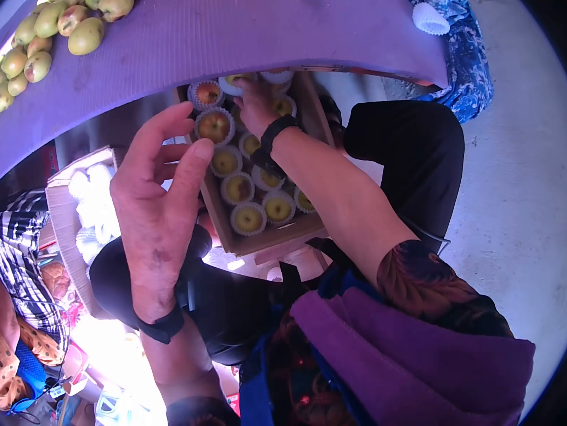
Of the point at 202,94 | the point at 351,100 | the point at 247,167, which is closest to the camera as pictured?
the point at 202,94

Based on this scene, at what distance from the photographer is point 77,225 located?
16.31 inches

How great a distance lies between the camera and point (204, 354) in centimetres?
23.2

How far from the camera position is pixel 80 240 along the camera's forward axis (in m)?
0.414

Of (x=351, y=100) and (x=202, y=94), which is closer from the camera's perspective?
(x=202, y=94)

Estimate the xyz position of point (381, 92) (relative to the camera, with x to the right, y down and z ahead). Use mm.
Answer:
(401, -469, 702)

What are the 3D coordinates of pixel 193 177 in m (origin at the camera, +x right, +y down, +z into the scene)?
(-0.060, -0.024, 0.136)

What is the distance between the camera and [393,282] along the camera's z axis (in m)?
0.165

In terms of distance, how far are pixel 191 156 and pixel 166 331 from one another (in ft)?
0.524

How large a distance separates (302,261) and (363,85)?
0.681 metres

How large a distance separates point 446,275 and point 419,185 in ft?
0.548

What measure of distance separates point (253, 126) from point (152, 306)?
308mm

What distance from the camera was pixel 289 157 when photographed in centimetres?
29.8

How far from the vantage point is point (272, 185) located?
1.715 feet

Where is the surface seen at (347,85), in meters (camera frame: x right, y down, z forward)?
(0.243, -0.456, 0.669)

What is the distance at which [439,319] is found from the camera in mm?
115

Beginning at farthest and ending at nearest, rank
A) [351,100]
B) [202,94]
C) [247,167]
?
[351,100] → [247,167] → [202,94]

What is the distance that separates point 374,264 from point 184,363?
0.240 m

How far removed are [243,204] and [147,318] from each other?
1.224ft

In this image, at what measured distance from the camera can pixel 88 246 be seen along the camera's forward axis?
0.423 metres

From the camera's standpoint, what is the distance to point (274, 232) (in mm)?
535

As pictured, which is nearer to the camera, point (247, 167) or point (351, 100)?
point (247, 167)
